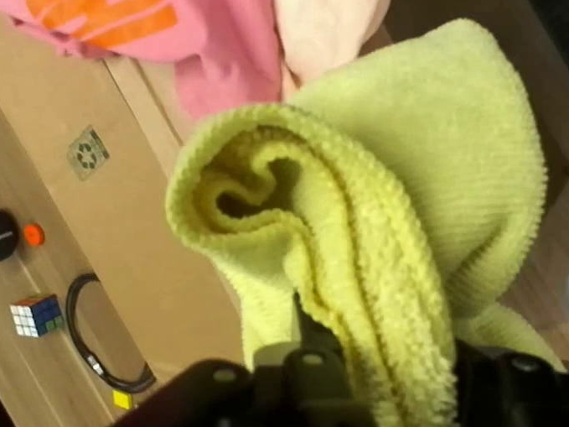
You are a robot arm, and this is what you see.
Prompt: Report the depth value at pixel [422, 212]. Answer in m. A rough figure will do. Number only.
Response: 0.15

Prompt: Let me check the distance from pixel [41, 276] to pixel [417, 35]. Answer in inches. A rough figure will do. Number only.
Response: 34

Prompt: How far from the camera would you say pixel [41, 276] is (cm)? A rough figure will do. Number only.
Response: 108

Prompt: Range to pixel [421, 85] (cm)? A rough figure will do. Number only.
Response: 16

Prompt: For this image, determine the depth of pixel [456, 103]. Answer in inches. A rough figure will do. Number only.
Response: 6

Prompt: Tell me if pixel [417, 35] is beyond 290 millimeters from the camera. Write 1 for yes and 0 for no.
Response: 1

